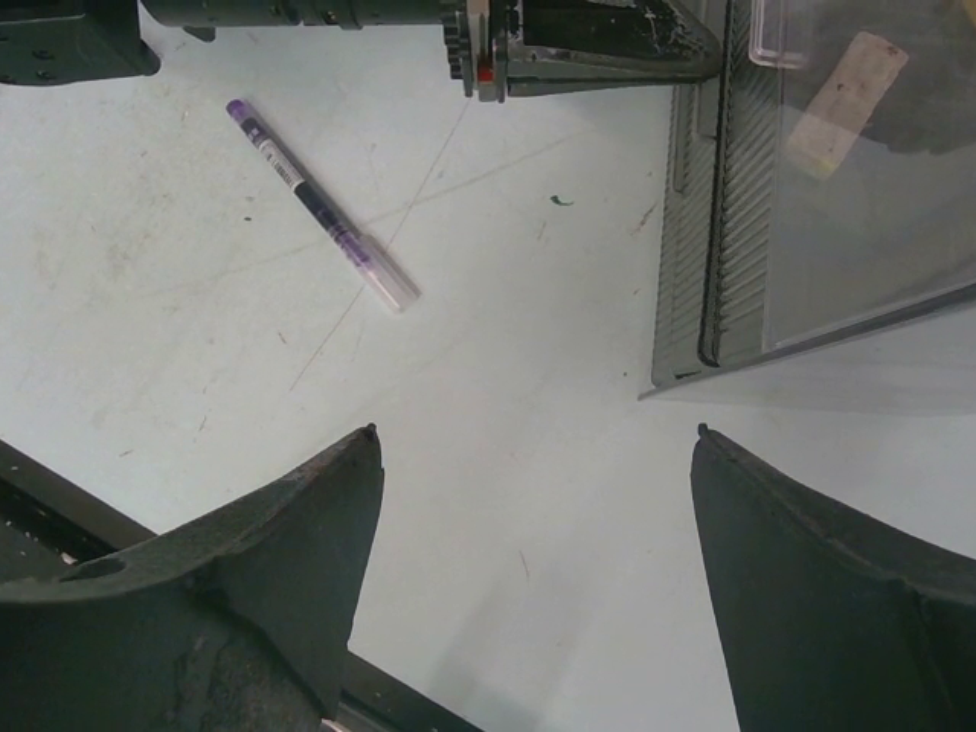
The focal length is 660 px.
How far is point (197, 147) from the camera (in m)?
0.344
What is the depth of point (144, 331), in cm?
33.3
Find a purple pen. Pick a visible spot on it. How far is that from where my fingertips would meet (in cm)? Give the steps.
Where the fingertips would meet: at (535, 441), depth ~ 14.9 cm
Purple pen: at (363, 252), depth ~ 33.6 cm
Ahead = object depth - fingertip depth = 33.6 - 14.9 = 18.7 cm
Right of the fingertips ~ -9.0 cm
Down from the fingertips ~ -7.5 cm
Distance = sqrt(ahead**2 + right**2 + down**2) = sqrt(18.7**2 + (-9.0)**2 + (-7.5)**2) = 22.1 cm
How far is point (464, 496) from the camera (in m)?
0.333
